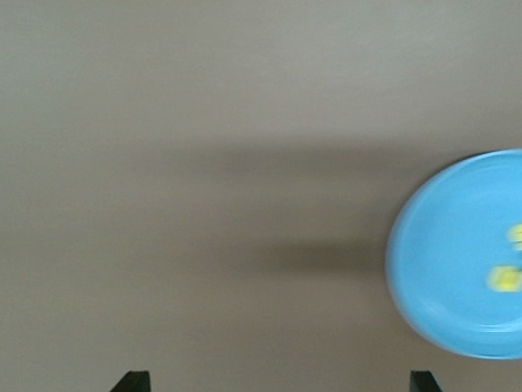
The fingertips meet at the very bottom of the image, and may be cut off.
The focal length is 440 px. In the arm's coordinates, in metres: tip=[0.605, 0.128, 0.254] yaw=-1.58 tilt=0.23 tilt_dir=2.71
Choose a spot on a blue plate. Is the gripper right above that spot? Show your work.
Blue plate: at (511, 249)
Where the gripper would land: (324, 199)
Gap right in the image: about 0.171 m
Gap up in the image: about -0.044 m
Image right, in the arm's axes = (cos(yaw), sin(yaw)) = (cos(-1.58), sin(-1.58)) = (-0.009, -1.000)
Image up, in the arm's axes = (-sin(yaw), cos(yaw)) = (1.000, -0.009)
Move = gap right * image right + gap up * image up = 0.171 * (-0.009, -1.000) + (-0.044) * (1.000, -0.009) = (-0.046, -0.171) m
New position = tip + move = (0.605, 0.128) + (-0.046, -0.171) = (0.559, -0.043) m
Length of the move = sqrt((-0.046)^2 + (-0.171)^2) = 0.177 m
Lined up (within 0.02 m)? 0.177 >= 0.02, so no
